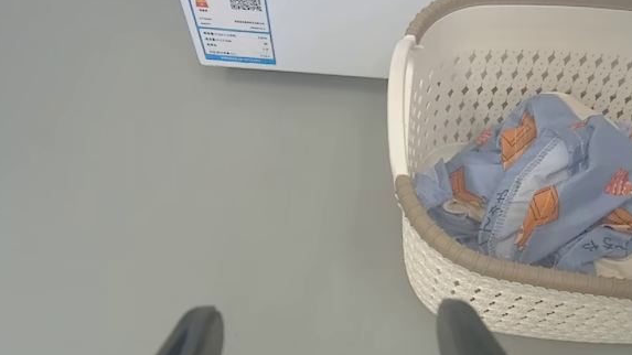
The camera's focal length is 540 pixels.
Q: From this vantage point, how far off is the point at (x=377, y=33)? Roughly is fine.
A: It's about 45cm away.
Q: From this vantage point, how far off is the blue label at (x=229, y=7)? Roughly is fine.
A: It's about 45cm away.
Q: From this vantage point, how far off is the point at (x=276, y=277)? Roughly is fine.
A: It's about 42cm away.
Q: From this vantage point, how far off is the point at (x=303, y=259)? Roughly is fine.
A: It's about 43cm away.
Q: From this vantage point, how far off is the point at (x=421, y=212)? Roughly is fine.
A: It's about 29cm away.
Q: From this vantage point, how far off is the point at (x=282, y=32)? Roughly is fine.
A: It's about 47cm away.
